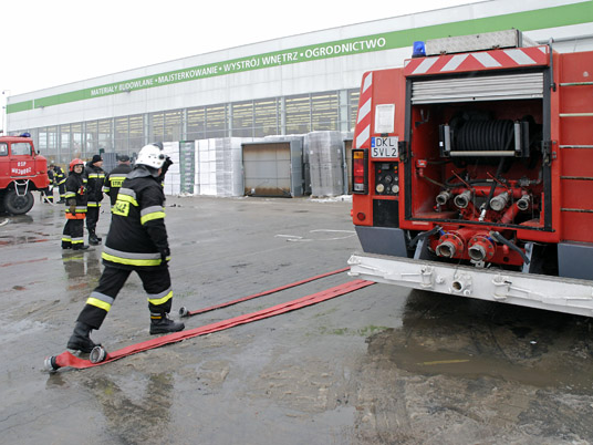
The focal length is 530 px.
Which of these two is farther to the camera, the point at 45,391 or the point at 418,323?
the point at 418,323

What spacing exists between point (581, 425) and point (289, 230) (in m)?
8.92

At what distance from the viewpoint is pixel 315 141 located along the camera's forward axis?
70.7 feet

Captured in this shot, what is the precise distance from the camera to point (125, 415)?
3.24 m

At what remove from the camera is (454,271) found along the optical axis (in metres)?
4.20

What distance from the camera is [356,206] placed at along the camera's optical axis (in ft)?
16.7

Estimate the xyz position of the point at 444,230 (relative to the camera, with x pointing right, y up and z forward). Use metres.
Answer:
(1.34, -0.08, 4.75)

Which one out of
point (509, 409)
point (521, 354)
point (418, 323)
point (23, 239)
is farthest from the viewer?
point (23, 239)

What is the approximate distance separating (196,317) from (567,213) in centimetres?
350

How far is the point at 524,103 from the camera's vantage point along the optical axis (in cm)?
512

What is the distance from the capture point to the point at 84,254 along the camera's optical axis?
9.34 metres

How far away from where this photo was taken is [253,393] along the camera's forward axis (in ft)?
11.5

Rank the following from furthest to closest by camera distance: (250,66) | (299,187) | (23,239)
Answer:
(250,66) > (299,187) > (23,239)

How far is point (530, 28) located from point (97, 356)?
24.9 m

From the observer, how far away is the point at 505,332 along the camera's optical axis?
15.1 feet

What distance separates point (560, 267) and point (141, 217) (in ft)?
11.1

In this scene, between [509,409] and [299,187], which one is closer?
[509,409]

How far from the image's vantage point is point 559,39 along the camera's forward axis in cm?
2232

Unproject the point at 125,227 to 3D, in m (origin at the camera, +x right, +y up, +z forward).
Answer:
(-1.43, -0.04, 4.42)

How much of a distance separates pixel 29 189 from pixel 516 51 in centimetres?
1751

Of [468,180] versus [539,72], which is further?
[468,180]

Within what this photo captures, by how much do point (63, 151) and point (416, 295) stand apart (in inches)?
1800

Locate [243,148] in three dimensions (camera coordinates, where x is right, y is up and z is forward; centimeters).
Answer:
(-236, 331, 2373)
